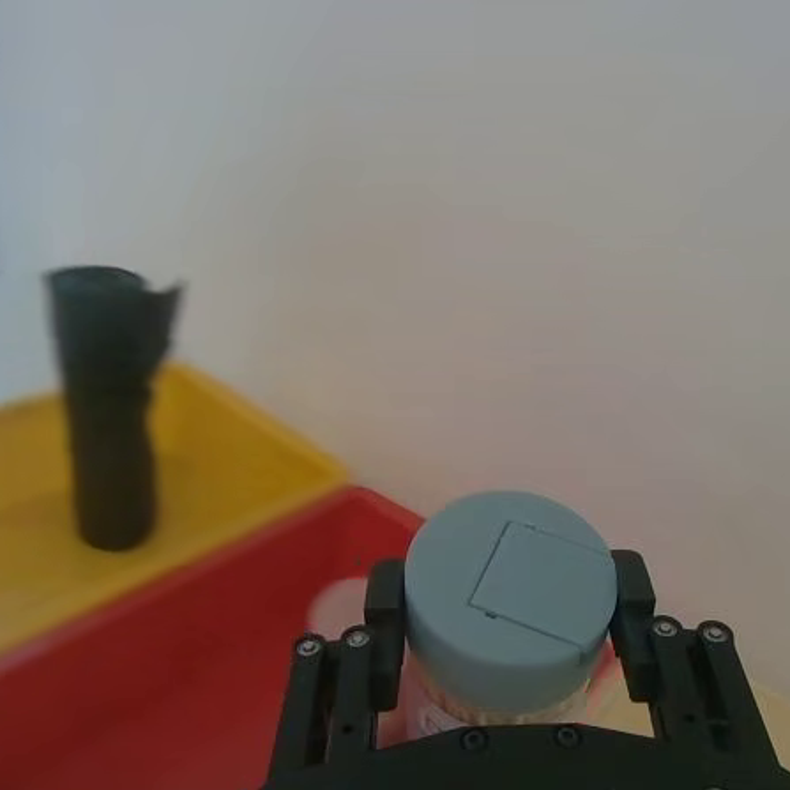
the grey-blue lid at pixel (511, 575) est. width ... 46 mm.
